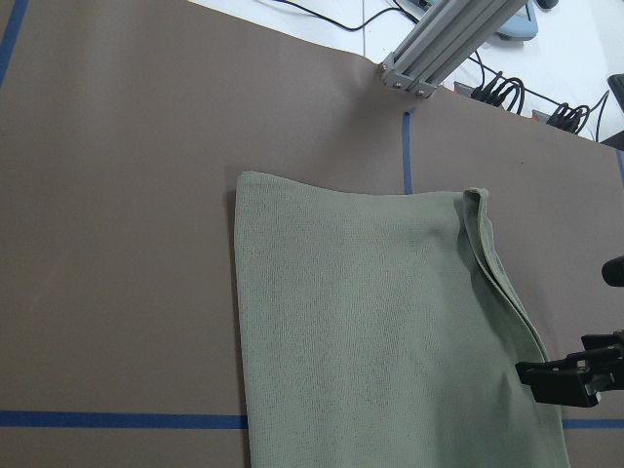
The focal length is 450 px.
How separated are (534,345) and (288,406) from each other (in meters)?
0.30

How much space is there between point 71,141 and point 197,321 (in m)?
0.18

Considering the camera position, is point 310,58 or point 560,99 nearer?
point 310,58

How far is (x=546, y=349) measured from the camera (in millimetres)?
514

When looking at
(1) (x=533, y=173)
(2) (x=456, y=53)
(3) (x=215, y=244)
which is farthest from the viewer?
(1) (x=533, y=173)

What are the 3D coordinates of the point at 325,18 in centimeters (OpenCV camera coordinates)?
(1.9, -33.2, 68.8)

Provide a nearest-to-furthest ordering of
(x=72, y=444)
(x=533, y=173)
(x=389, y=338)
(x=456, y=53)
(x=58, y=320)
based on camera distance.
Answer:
(x=72, y=444) → (x=58, y=320) → (x=389, y=338) → (x=456, y=53) → (x=533, y=173)

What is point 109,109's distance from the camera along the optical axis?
0.40 metres

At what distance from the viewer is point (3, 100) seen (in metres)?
0.36

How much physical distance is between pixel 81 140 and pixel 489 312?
17.13 inches

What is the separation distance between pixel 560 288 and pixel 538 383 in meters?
0.20

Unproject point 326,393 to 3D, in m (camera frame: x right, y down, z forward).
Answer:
(0.012, 0.135, 0.391)

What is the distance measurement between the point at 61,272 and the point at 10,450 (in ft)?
0.40

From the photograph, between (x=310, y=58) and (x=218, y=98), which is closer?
(x=218, y=98)

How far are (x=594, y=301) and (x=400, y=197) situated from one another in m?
0.30

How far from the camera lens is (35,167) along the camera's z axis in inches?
14.04

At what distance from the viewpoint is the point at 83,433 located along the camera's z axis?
1.029 feet

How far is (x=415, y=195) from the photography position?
0.51 metres

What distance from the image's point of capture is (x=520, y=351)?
1.621 feet

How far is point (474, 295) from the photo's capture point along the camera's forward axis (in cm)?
49.4

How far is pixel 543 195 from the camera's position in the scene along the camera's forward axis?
1.964 feet

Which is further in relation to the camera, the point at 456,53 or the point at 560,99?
the point at 560,99

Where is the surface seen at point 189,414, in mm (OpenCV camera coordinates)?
(-93, 135, 344)
